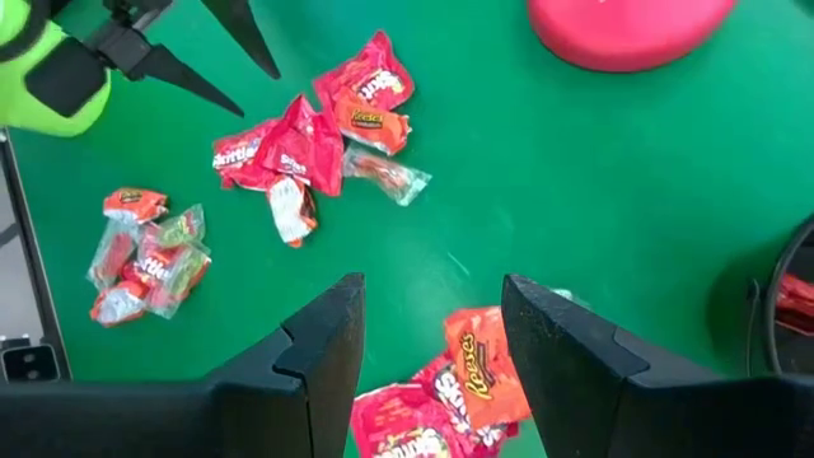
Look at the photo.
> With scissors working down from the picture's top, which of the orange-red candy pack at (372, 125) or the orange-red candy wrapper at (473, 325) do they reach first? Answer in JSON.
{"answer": "the orange-red candy pack"}
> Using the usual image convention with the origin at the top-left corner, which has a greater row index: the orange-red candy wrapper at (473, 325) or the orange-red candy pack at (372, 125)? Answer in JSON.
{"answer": "the orange-red candy wrapper"}
